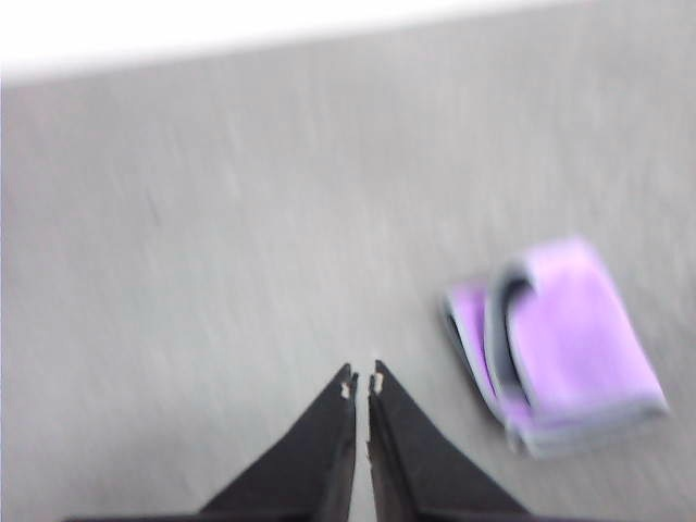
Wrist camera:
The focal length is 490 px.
How far back from the spot at <123, 488> is the spot at <169, 184> along the optical axis? -> 7.1 inches
Compute the depth of the spot at <311, 406> in camera coordinates. -> 3.9 inches
Tell me which of the spot at <644, 91> and the spot at <13, 343> is more distant from the lens. -> The spot at <644, 91>
Which of the spot at <355, 67> or the spot at <650, 410> is the shorter distance from the camera? -> The spot at <650, 410>
How distant is the spot at <355, 67> from the spot at <13, 343>? -> 19.3 inches
How far off is the spot at <311, 406> from the spot at <169, 184>? -> 17.8 inches
